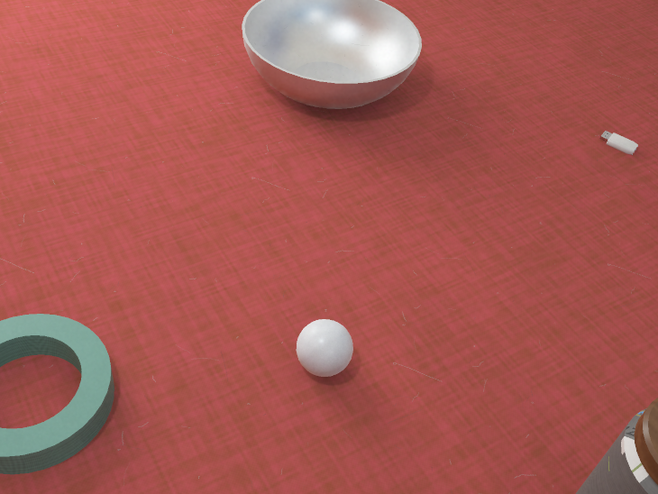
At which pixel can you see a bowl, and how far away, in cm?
(330, 46), 87.6 cm

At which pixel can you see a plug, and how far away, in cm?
(619,142), 80.7 cm

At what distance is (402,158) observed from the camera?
0.763 meters

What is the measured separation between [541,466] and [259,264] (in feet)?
0.905

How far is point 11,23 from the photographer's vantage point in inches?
33.86

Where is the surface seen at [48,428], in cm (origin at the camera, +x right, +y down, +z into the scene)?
(-18.5, 11.9, 48.8)

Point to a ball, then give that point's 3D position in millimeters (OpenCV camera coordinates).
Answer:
(324, 348), at (-3, 73, 539)

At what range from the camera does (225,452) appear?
0.516 metres

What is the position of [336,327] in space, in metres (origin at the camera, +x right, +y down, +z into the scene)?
(0.006, 0.060, 0.550)

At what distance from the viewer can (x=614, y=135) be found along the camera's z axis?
2.675 feet

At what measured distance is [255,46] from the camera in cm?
81.9

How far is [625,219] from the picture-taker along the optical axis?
2.404ft

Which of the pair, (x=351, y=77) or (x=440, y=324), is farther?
(x=351, y=77)

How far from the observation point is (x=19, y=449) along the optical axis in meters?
0.476

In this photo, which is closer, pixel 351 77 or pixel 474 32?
pixel 351 77

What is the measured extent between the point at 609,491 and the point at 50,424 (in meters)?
0.348

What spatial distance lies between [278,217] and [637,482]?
0.389 m

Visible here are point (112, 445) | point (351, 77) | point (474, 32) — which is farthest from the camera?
point (474, 32)

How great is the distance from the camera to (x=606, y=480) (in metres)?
0.419

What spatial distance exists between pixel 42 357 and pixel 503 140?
0.512 meters
